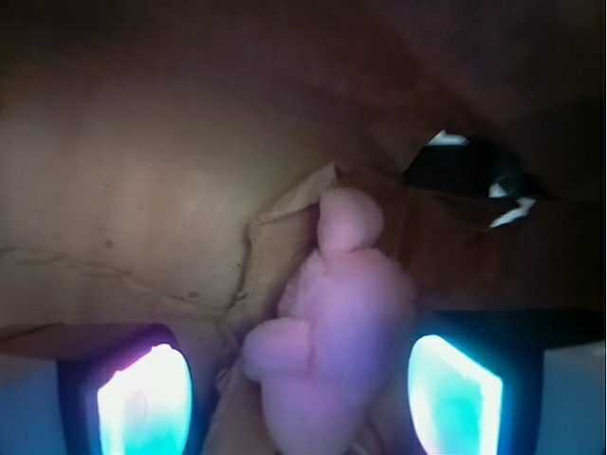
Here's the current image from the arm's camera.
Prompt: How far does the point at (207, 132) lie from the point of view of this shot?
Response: It's 10.7cm away.

